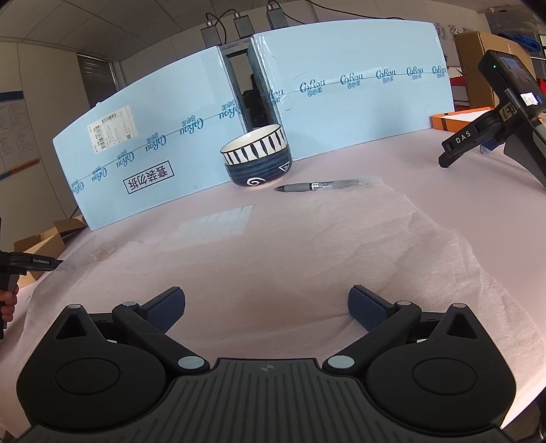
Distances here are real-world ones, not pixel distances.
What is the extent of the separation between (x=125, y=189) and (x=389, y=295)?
57.3 cm

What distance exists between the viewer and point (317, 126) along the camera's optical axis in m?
0.481

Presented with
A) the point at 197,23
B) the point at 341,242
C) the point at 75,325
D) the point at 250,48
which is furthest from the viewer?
the point at 197,23

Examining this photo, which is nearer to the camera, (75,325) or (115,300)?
(75,325)

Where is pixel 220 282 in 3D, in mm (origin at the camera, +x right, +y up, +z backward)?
(-38, -47, -214)

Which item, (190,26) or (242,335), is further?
(190,26)

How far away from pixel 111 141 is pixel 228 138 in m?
0.275

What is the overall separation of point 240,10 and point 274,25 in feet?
12.903

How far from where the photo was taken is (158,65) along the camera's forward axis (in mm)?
3359

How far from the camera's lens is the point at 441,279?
0.136 metres

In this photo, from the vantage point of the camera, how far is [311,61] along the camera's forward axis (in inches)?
16.60

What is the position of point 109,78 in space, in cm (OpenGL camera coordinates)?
(-251.5, 242.3, -302.9)

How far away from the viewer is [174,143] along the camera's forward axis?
1.591 ft

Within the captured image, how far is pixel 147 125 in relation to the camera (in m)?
0.464

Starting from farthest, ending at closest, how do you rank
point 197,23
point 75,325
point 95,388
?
point 197,23
point 75,325
point 95,388

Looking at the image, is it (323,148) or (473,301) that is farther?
(323,148)

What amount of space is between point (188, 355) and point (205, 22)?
462.9 centimetres

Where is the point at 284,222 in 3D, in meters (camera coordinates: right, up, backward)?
(0.021, 0.006, -0.280)

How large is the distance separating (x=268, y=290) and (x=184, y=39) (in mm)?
4573

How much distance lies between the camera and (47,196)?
1639mm

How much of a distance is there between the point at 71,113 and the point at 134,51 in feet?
6.415

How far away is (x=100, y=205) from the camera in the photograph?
54.3cm

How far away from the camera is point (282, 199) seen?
34.2 cm
